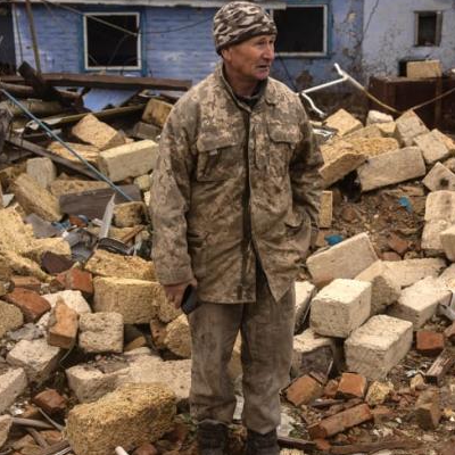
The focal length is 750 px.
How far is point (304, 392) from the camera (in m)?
4.418
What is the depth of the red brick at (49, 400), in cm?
429.7
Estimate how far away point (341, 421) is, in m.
4.133
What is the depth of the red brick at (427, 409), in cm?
419.9
